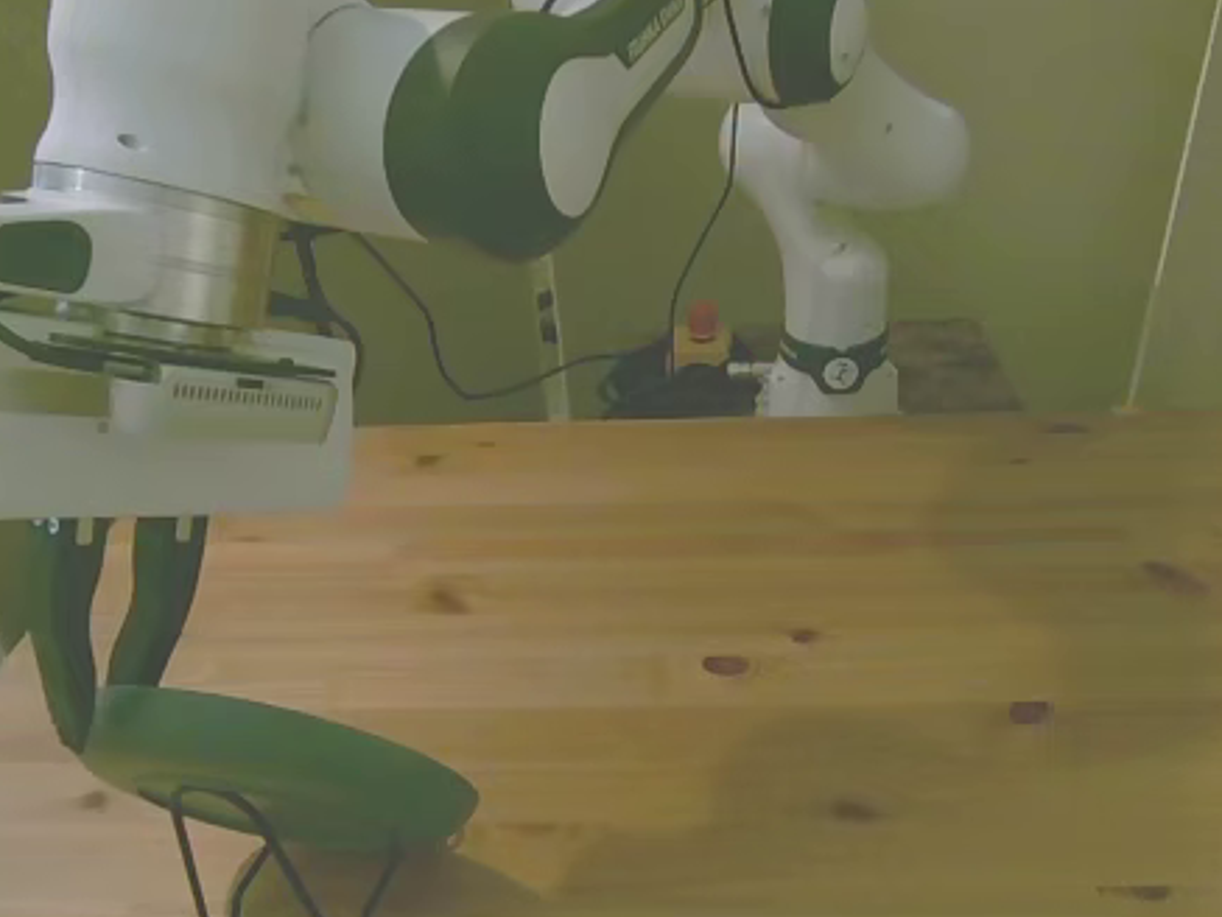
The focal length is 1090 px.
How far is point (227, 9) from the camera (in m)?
0.380
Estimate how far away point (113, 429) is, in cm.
40.7
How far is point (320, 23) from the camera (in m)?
0.446
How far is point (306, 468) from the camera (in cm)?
48.4
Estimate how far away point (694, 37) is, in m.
0.558
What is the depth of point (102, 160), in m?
0.376
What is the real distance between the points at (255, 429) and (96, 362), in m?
0.072
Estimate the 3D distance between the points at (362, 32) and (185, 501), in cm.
20.2
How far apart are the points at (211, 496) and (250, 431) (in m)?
0.031
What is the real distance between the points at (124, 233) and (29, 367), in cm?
5.8
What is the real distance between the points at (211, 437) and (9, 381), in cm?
8.0
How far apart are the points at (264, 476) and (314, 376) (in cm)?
4.9
